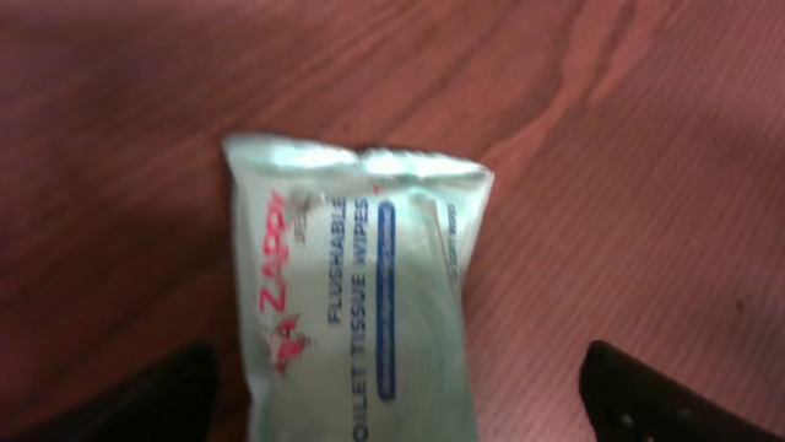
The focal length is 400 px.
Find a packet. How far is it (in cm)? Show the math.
Position in the image: (358, 222)
Edges: (238, 287), (460, 287)
Size in the image = 460 − 238 = 222 px
Actual size ≈ 5.5 cm
Depth = focal length × actual size ÷ size in the image = 400 × 5.5 ÷ 222 = 9.9 cm
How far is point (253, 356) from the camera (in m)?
0.09
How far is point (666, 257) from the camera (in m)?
0.16
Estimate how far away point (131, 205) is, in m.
0.12
